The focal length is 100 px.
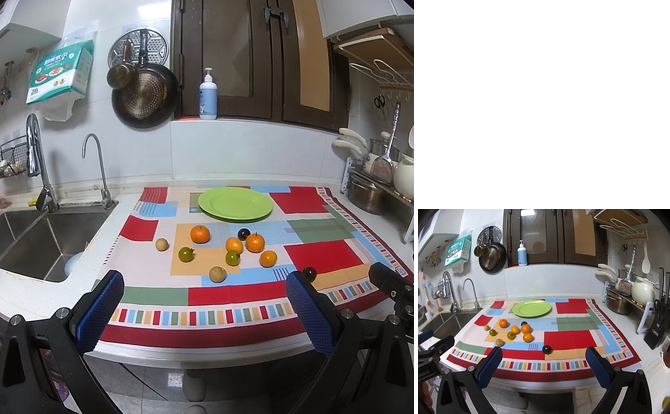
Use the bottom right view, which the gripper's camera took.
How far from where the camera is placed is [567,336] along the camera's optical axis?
36.0 centimetres

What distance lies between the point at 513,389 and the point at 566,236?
0.841 meters

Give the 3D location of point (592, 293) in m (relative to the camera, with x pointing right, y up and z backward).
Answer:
(0.354, 0.135, -0.663)

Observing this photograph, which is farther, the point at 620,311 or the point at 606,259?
the point at 606,259

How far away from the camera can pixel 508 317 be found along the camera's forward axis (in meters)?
0.501

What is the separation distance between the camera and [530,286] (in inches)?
25.93

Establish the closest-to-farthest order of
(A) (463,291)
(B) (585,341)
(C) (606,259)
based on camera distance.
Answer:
1. (B) (585,341)
2. (C) (606,259)
3. (A) (463,291)

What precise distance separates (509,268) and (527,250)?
193mm

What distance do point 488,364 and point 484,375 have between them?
1.2cm

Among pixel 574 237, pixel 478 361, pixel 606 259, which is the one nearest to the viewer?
pixel 478 361

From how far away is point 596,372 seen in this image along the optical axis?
7.2 centimetres

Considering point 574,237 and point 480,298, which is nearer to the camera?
point 574,237

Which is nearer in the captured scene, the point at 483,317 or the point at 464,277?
the point at 483,317

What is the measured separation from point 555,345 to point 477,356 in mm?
276

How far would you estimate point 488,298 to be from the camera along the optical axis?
2.265 feet

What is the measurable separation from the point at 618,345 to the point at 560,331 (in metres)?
0.241

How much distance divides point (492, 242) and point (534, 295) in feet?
1.614

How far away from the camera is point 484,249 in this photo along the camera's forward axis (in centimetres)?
46.7

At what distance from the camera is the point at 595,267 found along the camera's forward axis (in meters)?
0.615

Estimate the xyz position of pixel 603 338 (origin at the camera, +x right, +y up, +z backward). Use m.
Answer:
(0.231, -0.103, -0.329)

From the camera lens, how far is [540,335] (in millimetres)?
368

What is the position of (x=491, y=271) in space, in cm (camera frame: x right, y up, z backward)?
(-35.5, 28.0, -57.7)

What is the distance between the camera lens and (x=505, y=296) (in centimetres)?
69.0
